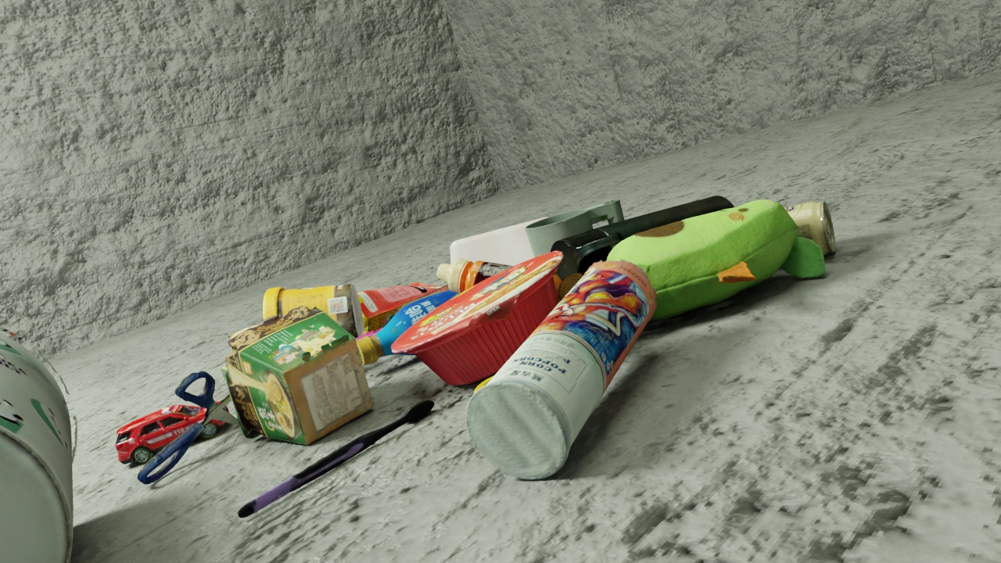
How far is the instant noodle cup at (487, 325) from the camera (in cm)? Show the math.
Edges: (405, 354), (559, 251)
Physical span across the view ≈ 18.3 cm
Span in the image = √((559 − 405)² + (354 − 251)²) = 185 px
Focal length ≈ 720 px
Distance from the camera = focal length × physical span ÷ span in the image = 720 × 18.3 ÷ 185 = 71.2 cm
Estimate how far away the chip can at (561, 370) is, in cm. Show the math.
Edges: (648, 278), (482, 455)
Physical span across the view ≈ 18.1 cm
Span in the image = √((648 − 482)² + (455 − 278)²) = 243 px
Distance from the camera = focal length × physical span ÷ span in the image = 720 × 18.1 ÷ 243 = 53.6 cm
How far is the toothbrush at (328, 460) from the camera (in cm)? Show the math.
Edges: (238, 514), (433, 403)
Physical span across the view ≈ 18.5 cm
Span in the image = √((433 − 238)² + (514 − 403)²) = 224 px
Distance from the camera = focal length × physical span ÷ span in the image = 720 × 18.5 ÷ 224 = 59.5 cm
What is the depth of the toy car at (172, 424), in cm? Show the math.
Edges: (119, 462), (226, 421)
Physical span across the view ≈ 12.6 cm
Span in the image = √((226 − 119)² + (462 − 421)²) = 115 px
Distance from the camera = focal length × physical span ÷ span in the image = 720 × 12.6 ÷ 115 = 78.9 cm
